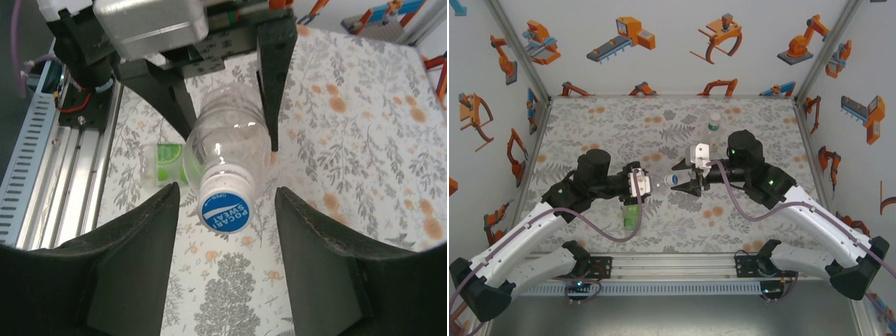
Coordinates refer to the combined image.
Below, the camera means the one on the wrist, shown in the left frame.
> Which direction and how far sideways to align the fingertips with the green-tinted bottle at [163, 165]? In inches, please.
I'd say 3.7 in to the left.
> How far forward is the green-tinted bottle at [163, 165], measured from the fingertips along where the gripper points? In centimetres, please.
Looks like 17.4 cm.
